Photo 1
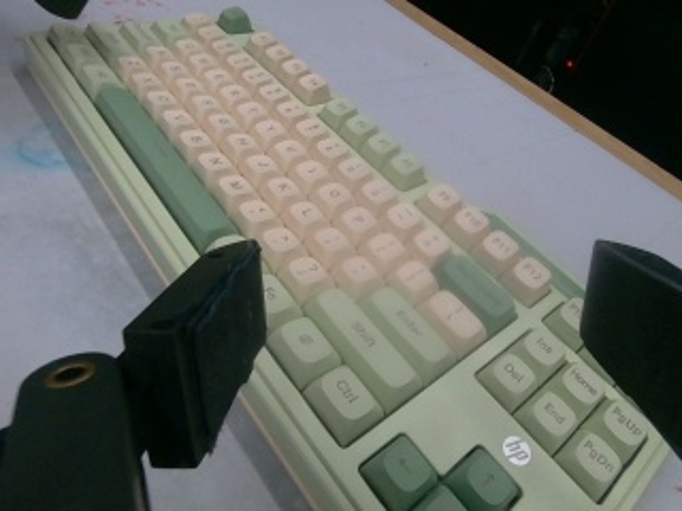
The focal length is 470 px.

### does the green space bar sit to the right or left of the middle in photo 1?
left

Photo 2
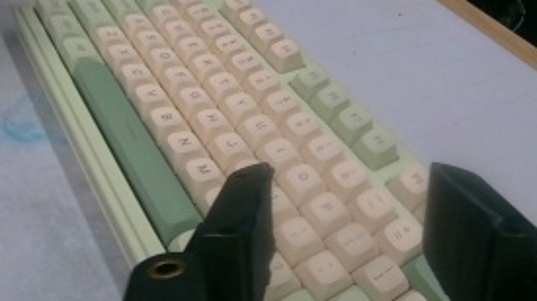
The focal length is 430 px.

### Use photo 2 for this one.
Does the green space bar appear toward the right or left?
left

